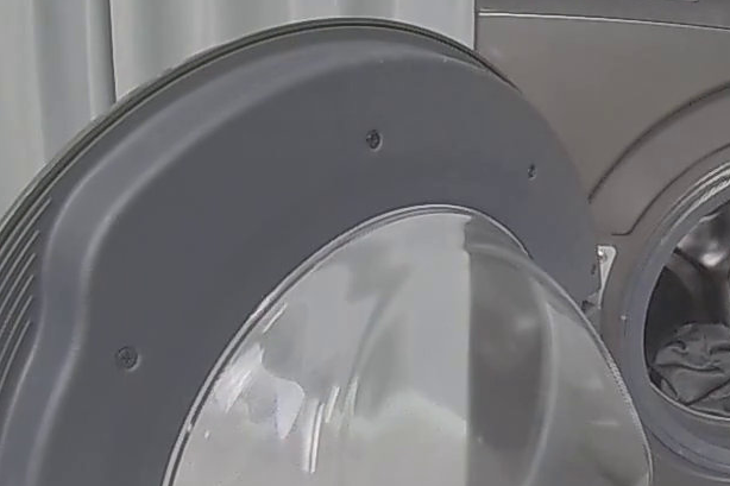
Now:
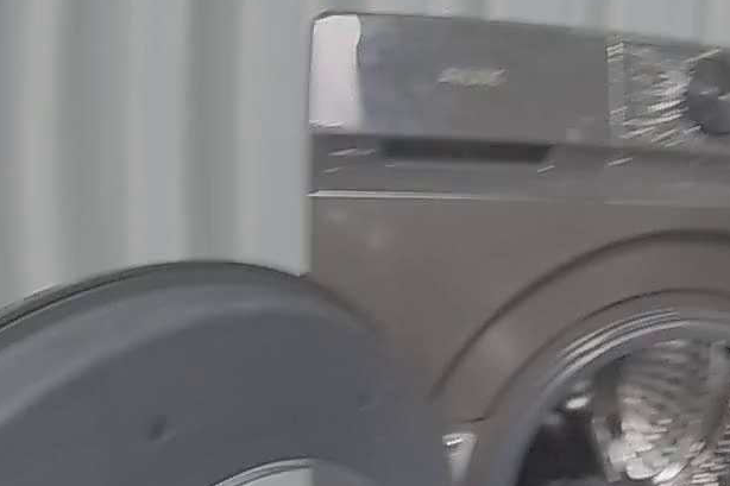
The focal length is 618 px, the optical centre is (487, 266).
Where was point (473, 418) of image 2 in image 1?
[619, 232]
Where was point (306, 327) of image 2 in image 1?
[487, 91]
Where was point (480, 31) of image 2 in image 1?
out of view
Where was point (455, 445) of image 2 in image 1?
[601, 255]
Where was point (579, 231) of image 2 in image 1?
[725, 59]
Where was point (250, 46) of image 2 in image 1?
out of view
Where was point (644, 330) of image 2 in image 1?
out of view
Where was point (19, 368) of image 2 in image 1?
[270, 70]
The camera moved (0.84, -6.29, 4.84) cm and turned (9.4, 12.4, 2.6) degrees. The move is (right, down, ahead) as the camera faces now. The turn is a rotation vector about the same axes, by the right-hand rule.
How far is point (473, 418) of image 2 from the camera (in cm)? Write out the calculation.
In image 1: (619, 232)
Lens distortion: small
With the camera's turn undone = (619, 232) rotated by (-9.4, -12.4, -2.6) degrees = (484, 331)
Disparity in y = 331 - 418 = -87 px
Pixels from centre = 331 - 266 = 65 px
Depth = (focal length * move down - pixels from centre * move ahead) / disparity = (618 * (-6.29) - 65 * 4.84) / (-87) = (-3887.22 - 314.6) / (-87) = -4201.82 / (-87) = 48.3 cm
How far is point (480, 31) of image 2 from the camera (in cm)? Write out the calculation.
In image 1: out of view, so can't triangulate
Depth ≈ 41.7 cm
